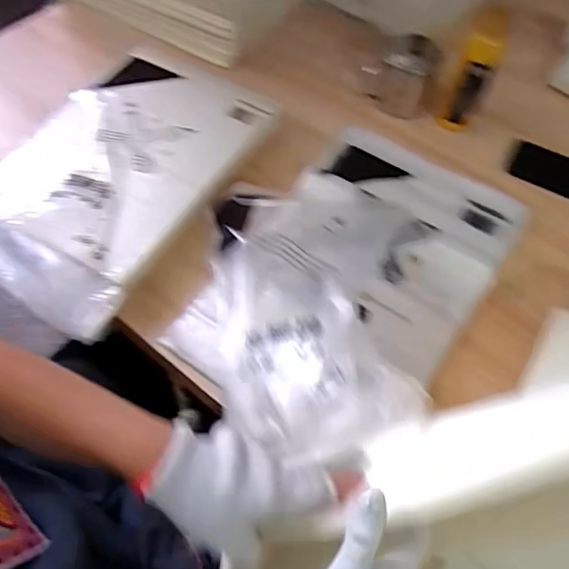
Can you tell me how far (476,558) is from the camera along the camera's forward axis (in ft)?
1.389

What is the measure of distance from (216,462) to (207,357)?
24.6cm

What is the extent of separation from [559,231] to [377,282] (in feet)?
0.991

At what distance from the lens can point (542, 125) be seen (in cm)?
93.5

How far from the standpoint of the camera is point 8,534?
300 millimetres

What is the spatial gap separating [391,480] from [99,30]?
93.3 centimetres

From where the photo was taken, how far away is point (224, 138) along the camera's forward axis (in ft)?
2.443

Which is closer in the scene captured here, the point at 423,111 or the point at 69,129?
the point at 69,129

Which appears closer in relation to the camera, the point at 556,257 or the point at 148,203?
the point at 148,203

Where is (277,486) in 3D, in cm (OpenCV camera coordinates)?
(-0.5, 15.1, 38.2)

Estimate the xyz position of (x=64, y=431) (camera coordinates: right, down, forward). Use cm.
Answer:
(-16.0, 10.7, 36.7)

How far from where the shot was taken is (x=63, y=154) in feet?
2.312

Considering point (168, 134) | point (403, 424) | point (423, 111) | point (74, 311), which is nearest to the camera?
point (403, 424)

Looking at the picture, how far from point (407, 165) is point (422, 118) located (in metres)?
0.120

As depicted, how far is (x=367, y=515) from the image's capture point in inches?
14.00

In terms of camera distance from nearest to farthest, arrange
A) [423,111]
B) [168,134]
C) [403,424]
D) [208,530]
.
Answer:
1. [208,530]
2. [403,424]
3. [168,134]
4. [423,111]

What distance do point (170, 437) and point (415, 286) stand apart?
40.1 centimetres

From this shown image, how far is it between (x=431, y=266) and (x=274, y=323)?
26.9cm

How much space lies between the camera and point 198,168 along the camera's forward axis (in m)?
0.709

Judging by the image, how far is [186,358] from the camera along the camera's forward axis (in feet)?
2.013

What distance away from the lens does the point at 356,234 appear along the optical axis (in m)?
0.686

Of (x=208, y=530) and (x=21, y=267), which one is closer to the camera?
(x=208, y=530)

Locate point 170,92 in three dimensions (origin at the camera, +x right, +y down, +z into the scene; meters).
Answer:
(-0.171, -0.286, 0.791)
